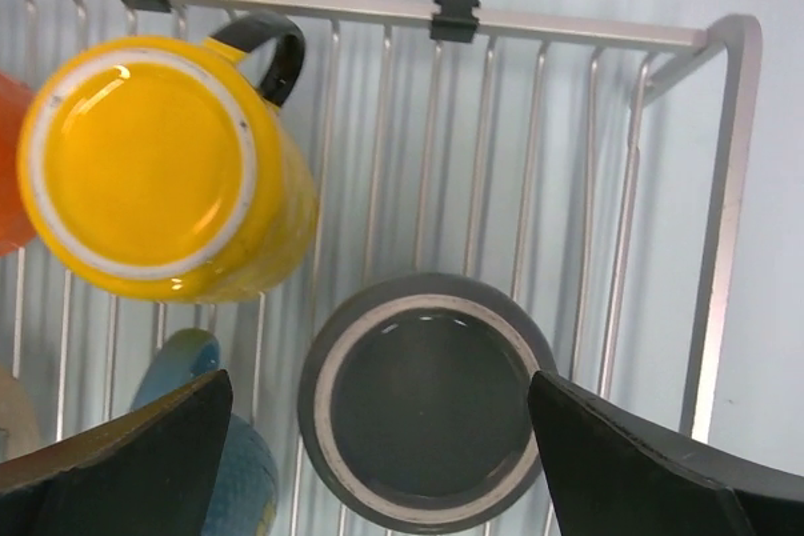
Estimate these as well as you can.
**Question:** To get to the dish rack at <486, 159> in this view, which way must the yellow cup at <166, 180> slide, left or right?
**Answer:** Right

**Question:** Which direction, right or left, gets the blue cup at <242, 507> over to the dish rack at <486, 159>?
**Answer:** Right

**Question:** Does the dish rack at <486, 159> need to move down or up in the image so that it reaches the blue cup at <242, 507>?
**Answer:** Down

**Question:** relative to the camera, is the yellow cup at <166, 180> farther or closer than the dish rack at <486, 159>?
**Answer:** Closer

